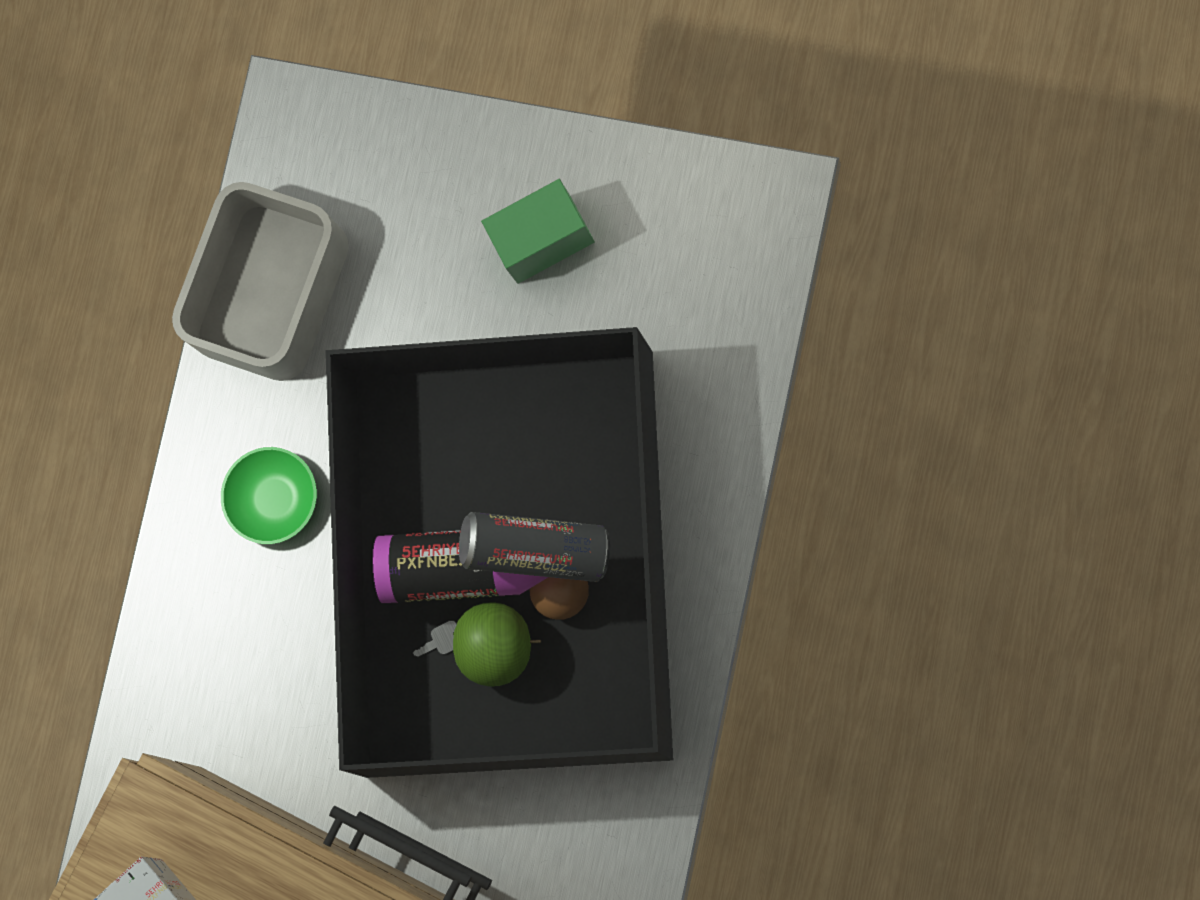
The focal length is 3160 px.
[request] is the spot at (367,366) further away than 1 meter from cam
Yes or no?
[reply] yes
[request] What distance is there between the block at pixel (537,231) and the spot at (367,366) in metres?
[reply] 0.21
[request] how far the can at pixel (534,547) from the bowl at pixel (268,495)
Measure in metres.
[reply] 0.34
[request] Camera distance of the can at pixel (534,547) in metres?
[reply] 2.91
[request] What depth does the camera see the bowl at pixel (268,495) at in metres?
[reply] 3.12
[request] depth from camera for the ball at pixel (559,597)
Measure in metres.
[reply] 3.00
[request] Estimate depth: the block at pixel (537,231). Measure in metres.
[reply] 3.05
